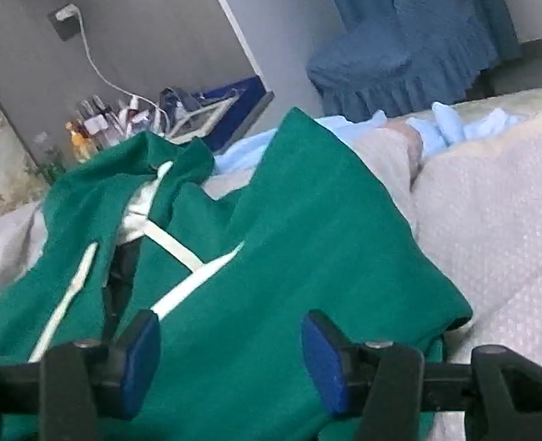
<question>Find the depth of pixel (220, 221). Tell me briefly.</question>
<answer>It's roughly 41.6 cm from the lens.</answer>
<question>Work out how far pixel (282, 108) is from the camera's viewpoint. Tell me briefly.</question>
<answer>I'd estimate 128.2 cm.</answer>
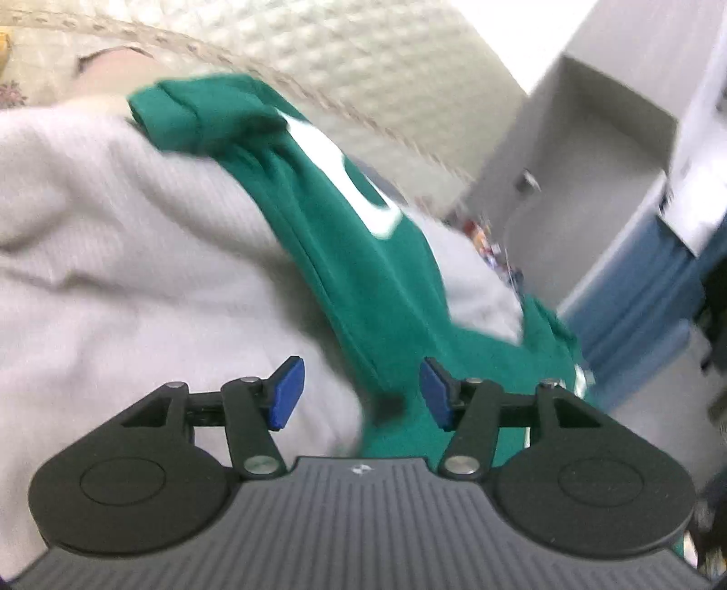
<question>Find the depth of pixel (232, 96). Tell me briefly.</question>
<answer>It's roughly 21.7 cm from the lens.</answer>
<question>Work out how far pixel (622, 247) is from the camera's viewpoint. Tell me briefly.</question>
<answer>I'd estimate 113.4 cm.</answer>
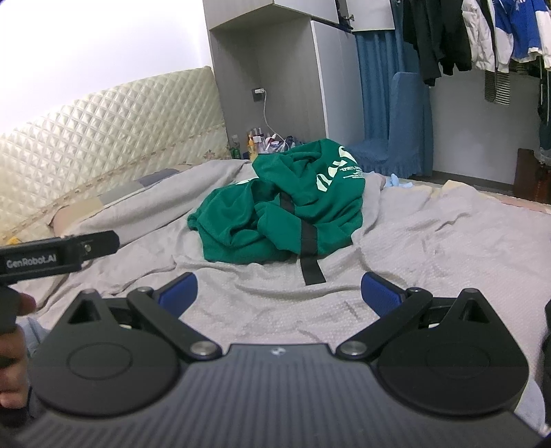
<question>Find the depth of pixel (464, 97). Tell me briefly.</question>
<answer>It's roughly 154.8 cm from the lens.</answer>
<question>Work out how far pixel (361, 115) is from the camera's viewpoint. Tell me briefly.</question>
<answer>I'd estimate 200.4 cm.</answer>
